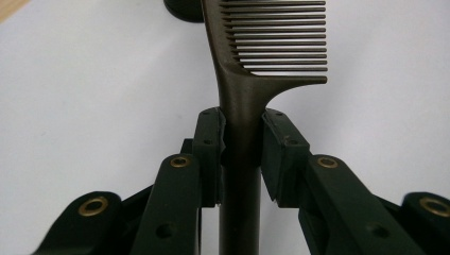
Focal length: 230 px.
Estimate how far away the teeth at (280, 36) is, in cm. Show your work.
True span ~ 4.0 cm
Edges: (228, 38), (324, 36)
Span in pixels = sqrt((324 - 228)**2 + (38 - 36)**2) = 96 px
Distance from the camera = focal length * true span / span in pixels = 230 * 4.0 / 96 = 9.6 cm
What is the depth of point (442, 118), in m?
0.168
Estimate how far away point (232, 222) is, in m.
0.098
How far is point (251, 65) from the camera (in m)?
0.096
